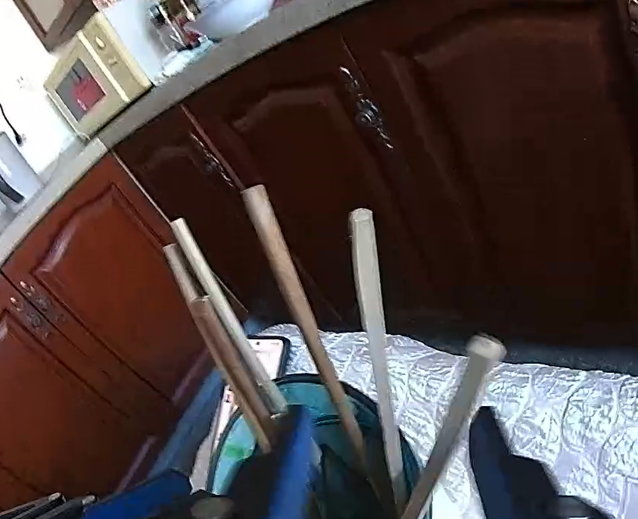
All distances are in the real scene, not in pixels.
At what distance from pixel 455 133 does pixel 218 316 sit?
50.6cm

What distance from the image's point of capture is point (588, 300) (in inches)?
27.06

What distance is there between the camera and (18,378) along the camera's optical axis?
93.7 centimetres

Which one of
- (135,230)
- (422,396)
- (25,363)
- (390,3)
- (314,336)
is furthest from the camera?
(135,230)

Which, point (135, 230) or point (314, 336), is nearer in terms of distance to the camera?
point (314, 336)

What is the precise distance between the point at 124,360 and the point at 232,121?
706 mm

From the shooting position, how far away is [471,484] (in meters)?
0.255

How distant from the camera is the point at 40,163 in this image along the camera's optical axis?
143.3 cm

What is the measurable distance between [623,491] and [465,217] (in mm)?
565

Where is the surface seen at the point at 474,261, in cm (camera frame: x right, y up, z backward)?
(26.7, -0.2, -77.3)

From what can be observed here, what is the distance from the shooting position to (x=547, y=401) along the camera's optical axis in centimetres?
23.0

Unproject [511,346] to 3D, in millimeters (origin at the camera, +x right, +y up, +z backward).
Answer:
(384, -172, -863)

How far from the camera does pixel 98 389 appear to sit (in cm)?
109.5

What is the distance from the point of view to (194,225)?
119.3 cm

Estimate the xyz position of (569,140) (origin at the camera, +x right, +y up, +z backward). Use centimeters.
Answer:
(31.2, 15.9, -52.0)

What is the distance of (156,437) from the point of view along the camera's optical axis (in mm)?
1211

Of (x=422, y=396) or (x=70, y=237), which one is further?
(x=70, y=237)

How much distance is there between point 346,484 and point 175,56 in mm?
1029

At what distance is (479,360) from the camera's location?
0.093 metres

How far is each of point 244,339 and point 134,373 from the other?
110.4 cm

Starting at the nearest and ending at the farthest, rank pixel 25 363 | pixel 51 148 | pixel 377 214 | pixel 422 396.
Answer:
pixel 422 396 → pixel 377 214 → pixel 25 363 → pixel 51 148

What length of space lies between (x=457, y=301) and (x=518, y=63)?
0.510 meters

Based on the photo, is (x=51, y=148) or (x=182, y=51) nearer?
(x=182, y=51)
